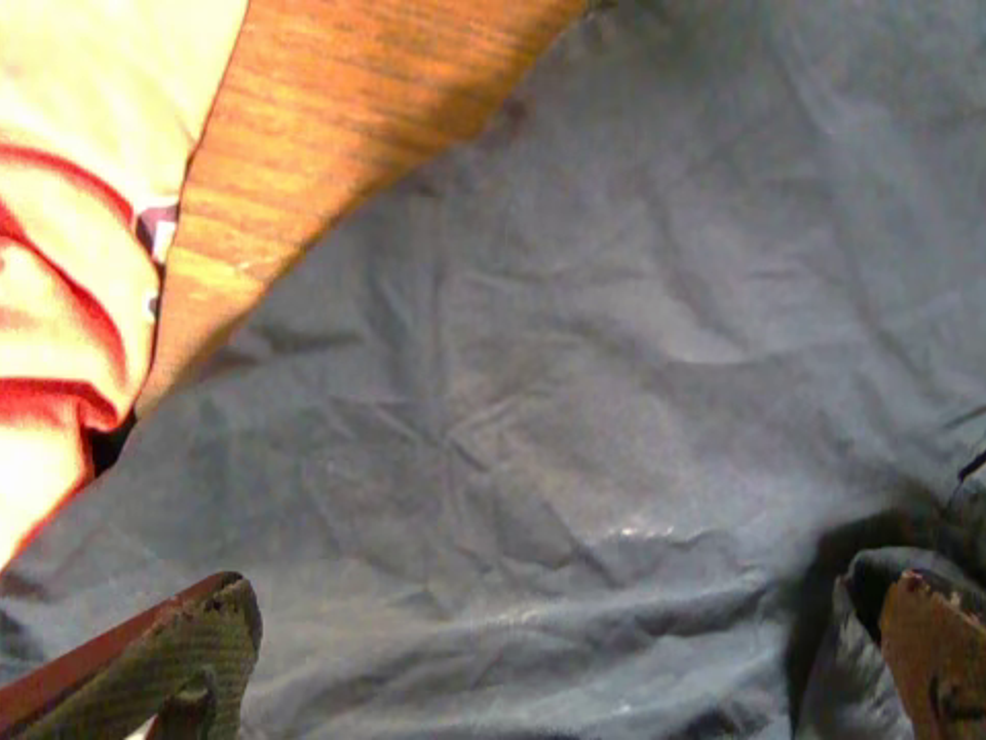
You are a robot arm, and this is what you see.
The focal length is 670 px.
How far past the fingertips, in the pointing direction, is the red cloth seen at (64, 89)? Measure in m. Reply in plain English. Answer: Along where the gripper points, the separation between its tips and the red cloth seen at (64, 89) is 0.140 m.
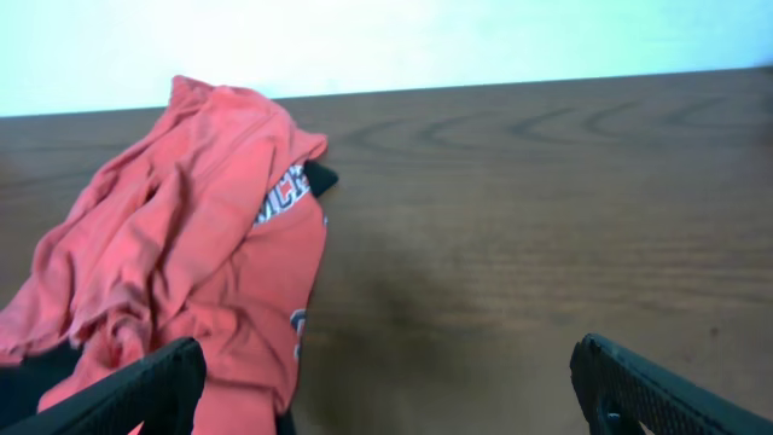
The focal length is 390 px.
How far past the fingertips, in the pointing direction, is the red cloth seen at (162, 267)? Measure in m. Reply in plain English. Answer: Along where the gripper points, the separation between its tips and the red cloth seen at (162, 267) is 0.176 m.
